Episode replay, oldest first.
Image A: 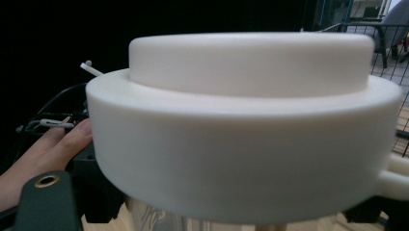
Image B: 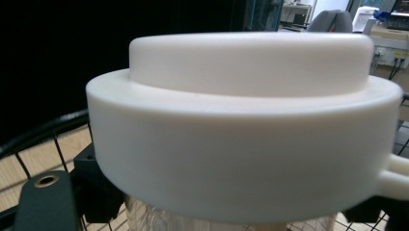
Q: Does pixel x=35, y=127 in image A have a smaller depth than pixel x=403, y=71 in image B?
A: yes
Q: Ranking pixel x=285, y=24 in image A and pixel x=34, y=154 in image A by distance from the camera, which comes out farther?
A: pixel x=285, y=24 in image A
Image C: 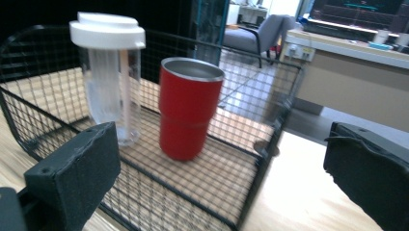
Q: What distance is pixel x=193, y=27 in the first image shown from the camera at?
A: 118 centimetres
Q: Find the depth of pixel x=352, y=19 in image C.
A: 154 centimetres
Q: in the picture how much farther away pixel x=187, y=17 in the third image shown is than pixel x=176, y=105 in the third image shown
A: 111 centimetres
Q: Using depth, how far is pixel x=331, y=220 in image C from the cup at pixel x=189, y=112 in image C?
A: 23 centimetres
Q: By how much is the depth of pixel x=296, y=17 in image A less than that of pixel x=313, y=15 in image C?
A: 39 centimetres
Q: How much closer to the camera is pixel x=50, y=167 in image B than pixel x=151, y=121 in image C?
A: 13 centimetres
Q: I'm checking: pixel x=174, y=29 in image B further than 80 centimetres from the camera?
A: yes
